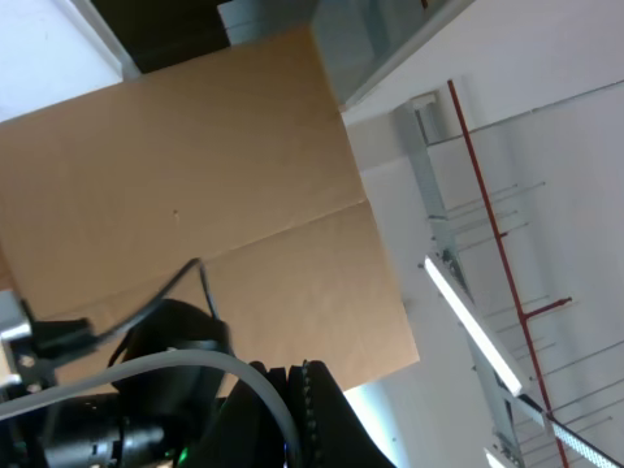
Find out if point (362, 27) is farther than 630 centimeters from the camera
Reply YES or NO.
NO
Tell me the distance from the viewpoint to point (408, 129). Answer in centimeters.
around 374.5 centimeters
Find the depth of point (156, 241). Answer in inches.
around 35.2 inches
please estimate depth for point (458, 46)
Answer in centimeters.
around 190.1 centimeters
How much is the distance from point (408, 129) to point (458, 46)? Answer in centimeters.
around 185.6 centimeters
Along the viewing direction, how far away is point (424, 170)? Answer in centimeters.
around 368.4 centimeters
